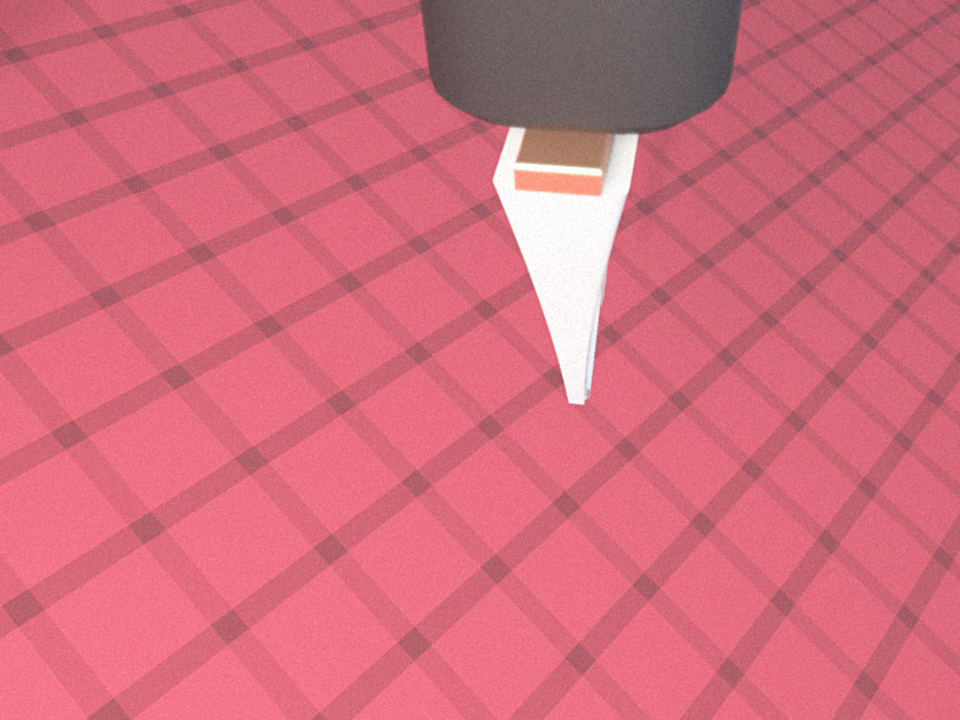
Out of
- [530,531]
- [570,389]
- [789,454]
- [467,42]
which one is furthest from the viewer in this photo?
[789,454]

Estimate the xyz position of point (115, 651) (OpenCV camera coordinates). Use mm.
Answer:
(-112, 90, 292)

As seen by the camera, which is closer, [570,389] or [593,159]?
[593,159]

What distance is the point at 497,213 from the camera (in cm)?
46.5

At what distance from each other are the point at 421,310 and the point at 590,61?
0.859 feet

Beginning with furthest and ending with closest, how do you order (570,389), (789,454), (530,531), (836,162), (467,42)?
1. (836,162)
2. (789,454)
3. (530,531)
4. (570,389)
5. (467,42)

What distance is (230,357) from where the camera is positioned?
1.204 ft

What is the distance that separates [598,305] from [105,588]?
179mm

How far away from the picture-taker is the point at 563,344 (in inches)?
8.81

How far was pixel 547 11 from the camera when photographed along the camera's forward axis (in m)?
0.151

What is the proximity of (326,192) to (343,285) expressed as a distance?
54 millimetres

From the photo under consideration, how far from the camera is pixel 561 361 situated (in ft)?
0.763

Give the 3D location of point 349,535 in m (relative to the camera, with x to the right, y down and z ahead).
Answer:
(-0.047, 0.063, 0.340)

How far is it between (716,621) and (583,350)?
7.56 inches

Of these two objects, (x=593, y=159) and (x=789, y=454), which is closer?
(x=593, y=159)

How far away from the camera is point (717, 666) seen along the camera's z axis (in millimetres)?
360

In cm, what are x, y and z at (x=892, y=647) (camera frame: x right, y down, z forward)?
(17.0, 11.9, 39.2)

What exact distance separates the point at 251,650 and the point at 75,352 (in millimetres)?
128

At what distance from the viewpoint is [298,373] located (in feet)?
1.224

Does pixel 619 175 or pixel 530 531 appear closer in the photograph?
pixel 619 175

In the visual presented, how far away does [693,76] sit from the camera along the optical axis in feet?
0.522

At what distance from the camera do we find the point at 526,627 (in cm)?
34.3

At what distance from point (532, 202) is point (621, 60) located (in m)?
0.031
